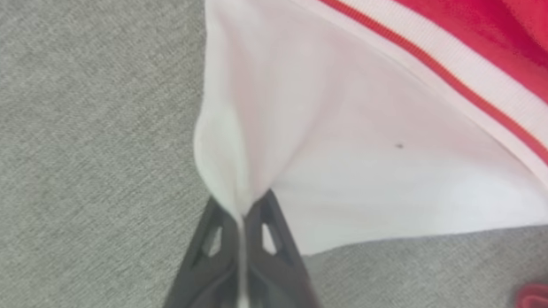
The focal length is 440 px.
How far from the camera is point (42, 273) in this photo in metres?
0.173

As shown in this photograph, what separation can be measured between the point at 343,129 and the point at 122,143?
8.6 cm

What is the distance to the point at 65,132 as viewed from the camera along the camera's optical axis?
168 millimetres

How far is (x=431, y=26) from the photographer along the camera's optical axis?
5.79 inches

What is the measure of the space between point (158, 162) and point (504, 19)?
13.2cm

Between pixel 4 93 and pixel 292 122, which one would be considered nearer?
pixel 292 122

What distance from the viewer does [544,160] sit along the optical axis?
0.466 feet

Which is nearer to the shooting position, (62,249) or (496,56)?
(496,56)

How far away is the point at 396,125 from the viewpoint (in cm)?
14.4

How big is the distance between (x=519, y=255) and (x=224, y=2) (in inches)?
5.91

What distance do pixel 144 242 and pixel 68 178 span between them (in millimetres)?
39

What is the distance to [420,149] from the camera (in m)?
0.143

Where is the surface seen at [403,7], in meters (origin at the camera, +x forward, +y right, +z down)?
(0.148, 0.044, -0.050)

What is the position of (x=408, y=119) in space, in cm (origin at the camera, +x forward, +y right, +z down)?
(14.5, 4.5, -1.1)

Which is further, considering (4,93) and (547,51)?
(4,93)

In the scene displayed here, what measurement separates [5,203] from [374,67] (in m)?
0.154

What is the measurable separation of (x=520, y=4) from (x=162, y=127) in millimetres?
130

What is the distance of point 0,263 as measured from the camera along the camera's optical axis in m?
0.174

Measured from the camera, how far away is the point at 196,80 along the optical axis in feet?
0.539

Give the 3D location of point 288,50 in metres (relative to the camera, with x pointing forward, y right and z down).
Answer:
(0.141, 0.005, -0.034)

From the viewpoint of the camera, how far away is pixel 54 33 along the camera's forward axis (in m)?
0.166
